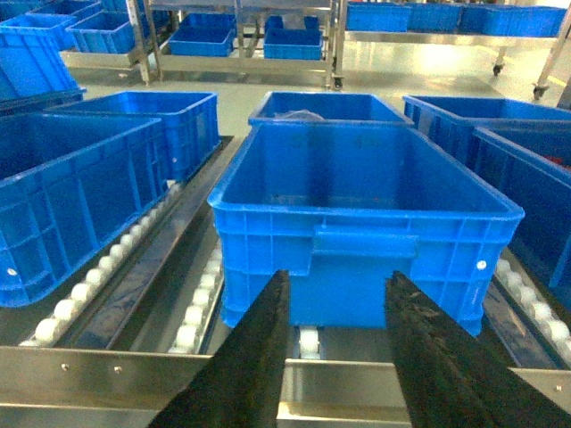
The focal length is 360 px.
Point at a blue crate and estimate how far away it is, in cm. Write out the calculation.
Position in the image: (330, 231)
Edges: (215, 222), (513, 232)
Span in the image = sqrt((513 - 215)**2 + (232 - 222)**2) = 298 px
True span ~ 30.3 cm
Distance from the camera = focal length * true span / span in the image = 360 * 30.3 / 298 = 36.6 cm
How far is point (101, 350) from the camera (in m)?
0.384
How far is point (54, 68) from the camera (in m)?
1.082
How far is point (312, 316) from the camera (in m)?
0.419
